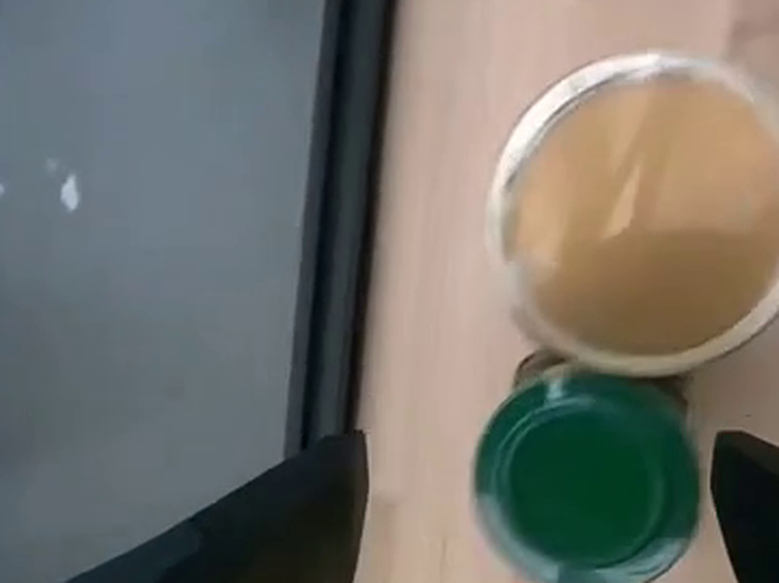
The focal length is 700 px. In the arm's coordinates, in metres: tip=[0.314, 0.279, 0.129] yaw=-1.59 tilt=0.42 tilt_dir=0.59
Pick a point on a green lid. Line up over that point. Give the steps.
Green lid: pixel (588, 471)
Going straight down, the gripper lands at: (564, 447)
Error right in the image ≈ 0.005 m
Error up in the image ≈ -0.005 m
Image right, in the arm's axes = (cos(yaw), sin(yaw)) = (cos(-1.59), sin(-1.59)) = (-0.019, -1.000)
Image up, in the arm's axes = (-sin(yaw), cos(yaw)) = (1.000, -0.019)
Move = error right * image right + error up * image up = 0.005 * (-0.019, -1.000) + (-0.005) * (1.000, -0.019) = (-0.005, -0.005) m
Goal = tip + move = (0.314, 0.279) + (-0.005, -0.005) = (0.309, 0.274) m
Distance to move = sqrt((-0.005)^2 + (-0.005)^2) = 0.007 m
Lined up before the move (within 0.02 m)? 0.007 < 0.02, so yes
